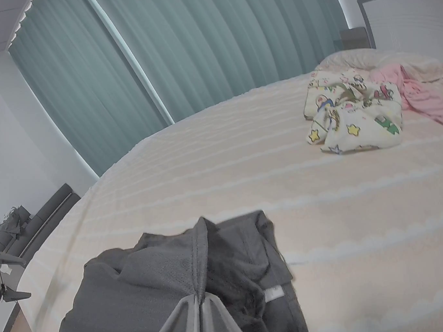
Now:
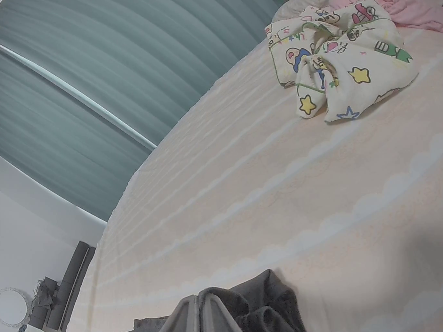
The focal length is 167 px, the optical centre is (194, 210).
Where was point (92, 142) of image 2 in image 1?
[115, 95]
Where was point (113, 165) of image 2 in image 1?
[127, 124]
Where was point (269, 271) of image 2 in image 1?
[261, 211]
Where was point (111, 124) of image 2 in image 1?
[141, 86]
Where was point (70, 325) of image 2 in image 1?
[39, 253]
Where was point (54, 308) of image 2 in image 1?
[19, 239]
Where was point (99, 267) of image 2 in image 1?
[89, 206]
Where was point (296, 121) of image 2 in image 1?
[303, 143]
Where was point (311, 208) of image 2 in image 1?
[293, 189]
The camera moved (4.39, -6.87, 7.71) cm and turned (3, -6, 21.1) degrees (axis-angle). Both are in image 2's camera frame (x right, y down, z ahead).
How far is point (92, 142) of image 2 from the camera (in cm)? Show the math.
Same point in image 1: (115, 95)
Lens distortion: too large to triangulate
Depth by eye ~ 153.3 cm
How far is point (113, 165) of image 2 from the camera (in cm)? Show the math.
Same point in image 1: (127, 124)
Lens distortion: too large to triangulate
Depth by eye ~ 174.8 cm
